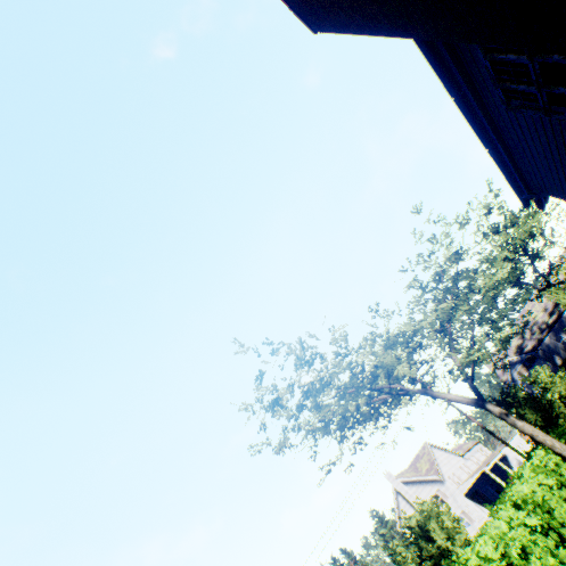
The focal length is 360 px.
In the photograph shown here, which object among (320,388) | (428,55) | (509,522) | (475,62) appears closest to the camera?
(428,55)

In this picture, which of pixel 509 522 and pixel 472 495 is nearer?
pixel 509 522

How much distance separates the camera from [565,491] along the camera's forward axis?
1165 cm

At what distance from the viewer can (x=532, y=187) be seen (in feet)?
39.6

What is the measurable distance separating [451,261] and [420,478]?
41643 mm

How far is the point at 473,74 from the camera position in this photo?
23.1 feet

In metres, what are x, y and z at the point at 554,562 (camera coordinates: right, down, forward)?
(5.84, 6.04, 7.42)

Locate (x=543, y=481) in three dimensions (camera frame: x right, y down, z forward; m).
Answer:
(8.55, 6.56, 11.51)

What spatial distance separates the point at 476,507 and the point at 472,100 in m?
52.3

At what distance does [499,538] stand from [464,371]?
28.3 feet

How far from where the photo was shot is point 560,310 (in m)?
43.8

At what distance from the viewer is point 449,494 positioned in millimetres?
45609

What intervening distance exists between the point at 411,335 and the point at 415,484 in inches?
1614

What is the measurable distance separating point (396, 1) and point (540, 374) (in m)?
35.0

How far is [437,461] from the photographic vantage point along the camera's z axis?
50.0 meters

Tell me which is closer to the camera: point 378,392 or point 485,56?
point 485,56

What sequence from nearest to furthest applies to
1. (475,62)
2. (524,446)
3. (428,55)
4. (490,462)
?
(428,55)
(475,62)
(490,462)
(524,446)

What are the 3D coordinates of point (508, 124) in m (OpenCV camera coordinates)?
(4.97, -3.40, 8.40)

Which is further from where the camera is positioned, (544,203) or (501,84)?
(544,203)

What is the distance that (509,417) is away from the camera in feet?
50.0

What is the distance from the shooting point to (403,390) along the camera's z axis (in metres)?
18.6

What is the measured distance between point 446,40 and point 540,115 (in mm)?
3512

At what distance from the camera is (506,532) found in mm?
7987
